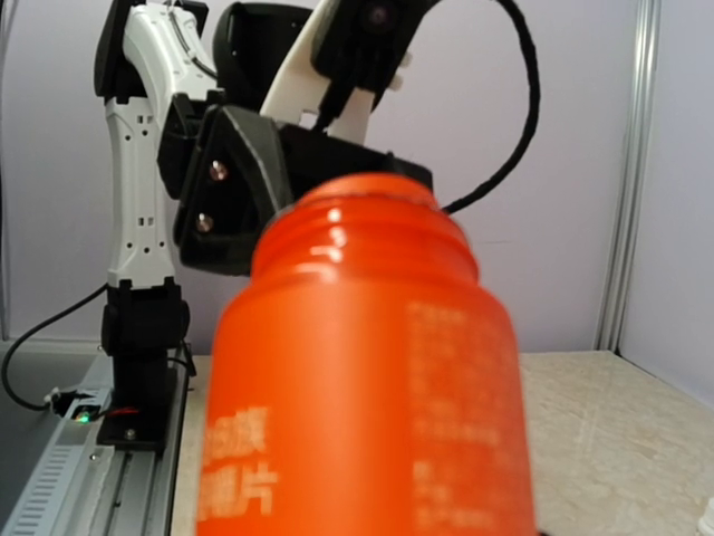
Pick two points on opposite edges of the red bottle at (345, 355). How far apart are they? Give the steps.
True size ≈ 4.5 cm
Edge pixels: (214, 355), (517, 355)
Size in the image = 517 − 214 = 303 px
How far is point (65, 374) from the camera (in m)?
0.688
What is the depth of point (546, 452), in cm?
59.2
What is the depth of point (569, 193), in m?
0.943
